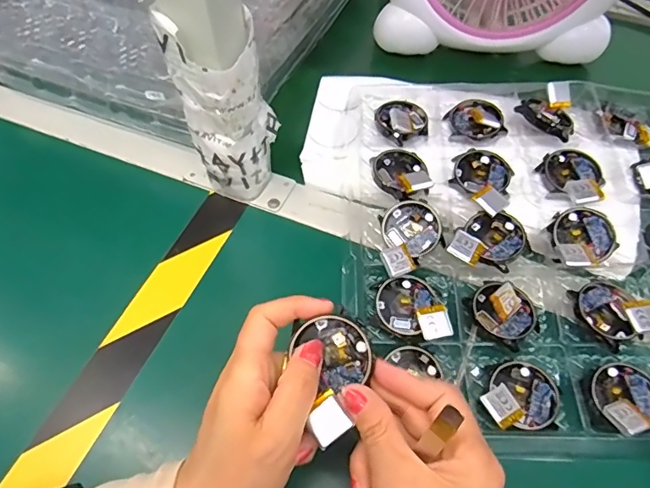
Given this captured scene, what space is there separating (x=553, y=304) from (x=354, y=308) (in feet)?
0.48

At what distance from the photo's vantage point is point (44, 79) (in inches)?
18.63

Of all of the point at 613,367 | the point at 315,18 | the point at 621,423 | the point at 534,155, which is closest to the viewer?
the point at 621,423

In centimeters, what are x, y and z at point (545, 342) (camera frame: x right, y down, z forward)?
(15.7, 7.0, 34.2)

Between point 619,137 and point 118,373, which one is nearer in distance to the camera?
point 619,137

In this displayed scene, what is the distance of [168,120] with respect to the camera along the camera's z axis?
17.75 inches

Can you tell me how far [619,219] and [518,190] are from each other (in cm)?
7.8

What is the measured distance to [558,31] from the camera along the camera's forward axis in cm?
50.4

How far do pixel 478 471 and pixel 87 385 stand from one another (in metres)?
0.81

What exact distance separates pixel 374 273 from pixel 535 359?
0.422ft

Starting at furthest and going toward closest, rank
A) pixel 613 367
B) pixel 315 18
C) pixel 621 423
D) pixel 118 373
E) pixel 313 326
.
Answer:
1. pixel 118 373
2. pixel 315 18
3. pixel 613 367
4. pixel 621 423
5. pixel 313 326

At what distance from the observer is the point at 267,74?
476 mm

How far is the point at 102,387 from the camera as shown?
849 millimetres

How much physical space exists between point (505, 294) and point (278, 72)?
310mm

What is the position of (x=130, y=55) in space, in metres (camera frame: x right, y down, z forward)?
(-0.179, -0.174, 0.445)

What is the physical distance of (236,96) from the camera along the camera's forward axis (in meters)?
0.33

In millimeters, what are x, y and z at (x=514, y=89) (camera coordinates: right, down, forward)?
(173, -141, 441)

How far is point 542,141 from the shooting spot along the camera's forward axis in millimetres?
412

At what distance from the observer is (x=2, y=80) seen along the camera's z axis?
516 mm

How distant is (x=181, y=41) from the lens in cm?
30.5

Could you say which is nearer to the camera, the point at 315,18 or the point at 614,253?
the point at 614,253

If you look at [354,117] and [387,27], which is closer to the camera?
[354,117]

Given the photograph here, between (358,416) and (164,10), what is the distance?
0.26 metres
